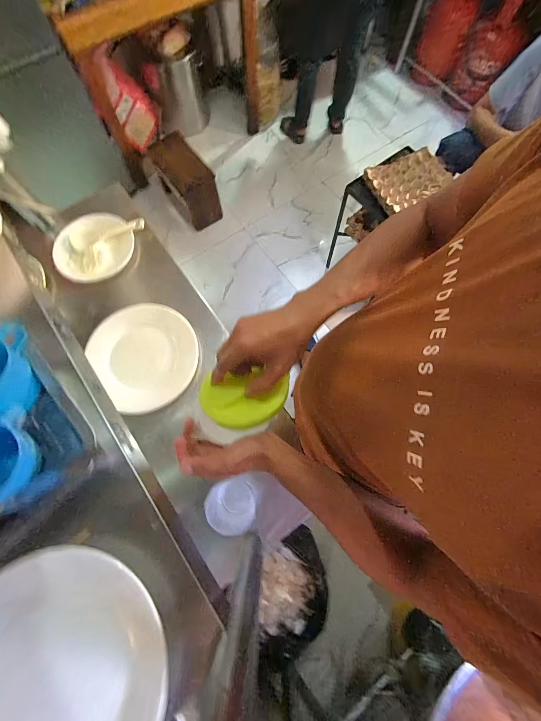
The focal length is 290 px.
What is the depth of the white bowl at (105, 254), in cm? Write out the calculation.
Edge pixels: (52, 248), (134, 248)
Physical size ≈ 21.2 cm
Apparent size = 134 − 52 = 82 px
Distance from the camera = focal length × physical size / apparent size = 290 × 21.2 / 82 = 75.0 cm
